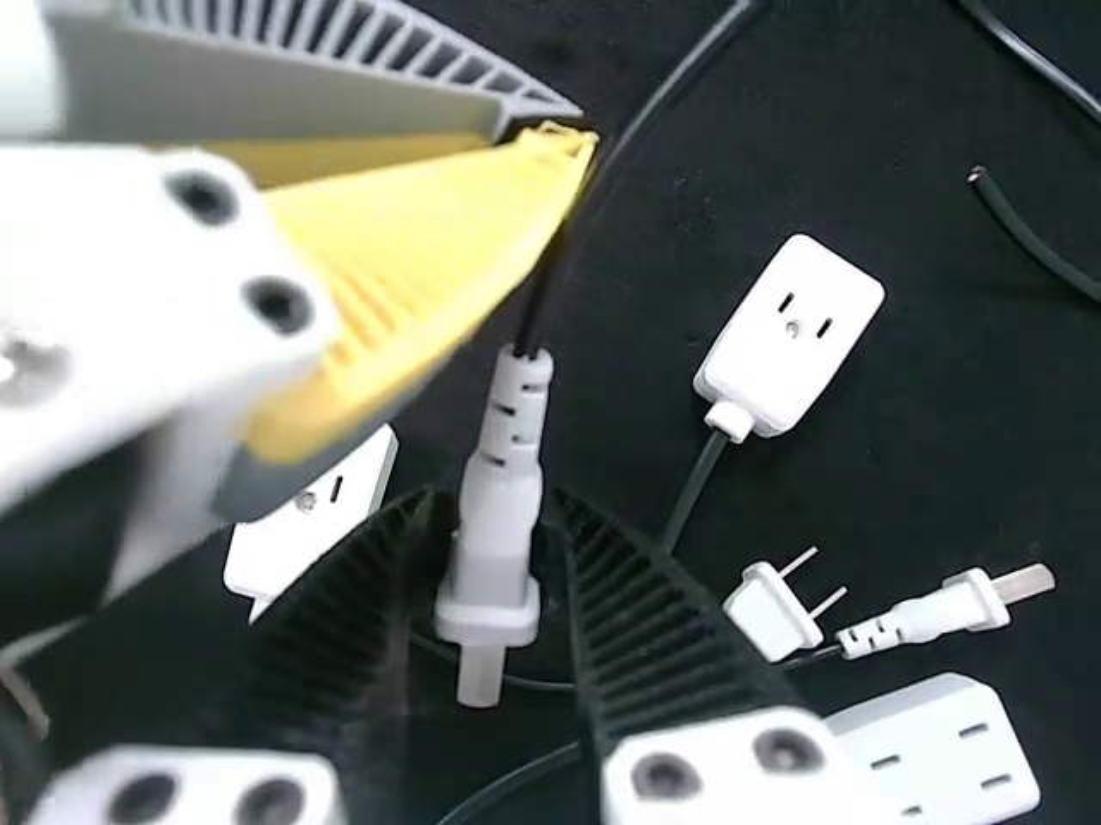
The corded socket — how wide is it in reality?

29 millimeters

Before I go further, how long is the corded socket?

57 millimeters

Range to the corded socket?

204 millimeters

